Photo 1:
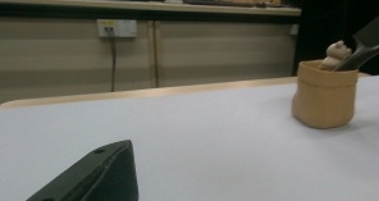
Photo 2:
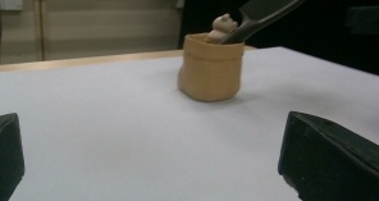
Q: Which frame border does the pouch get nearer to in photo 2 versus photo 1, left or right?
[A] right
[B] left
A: [B]
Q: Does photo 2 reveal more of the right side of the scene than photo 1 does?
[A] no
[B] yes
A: [B]
